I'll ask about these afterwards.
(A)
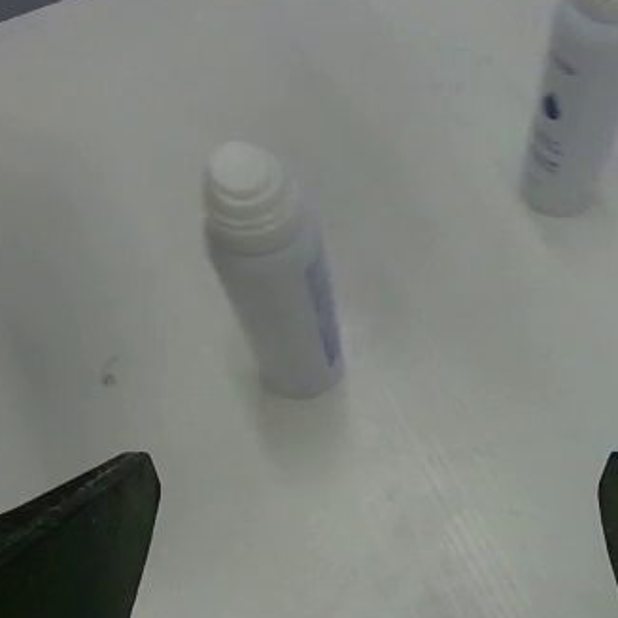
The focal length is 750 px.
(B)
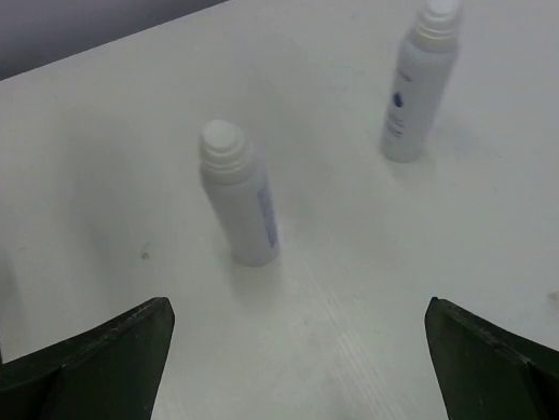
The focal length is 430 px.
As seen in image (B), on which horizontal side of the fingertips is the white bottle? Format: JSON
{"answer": "right"}
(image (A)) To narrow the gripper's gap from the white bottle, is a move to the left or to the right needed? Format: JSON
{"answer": "right"}
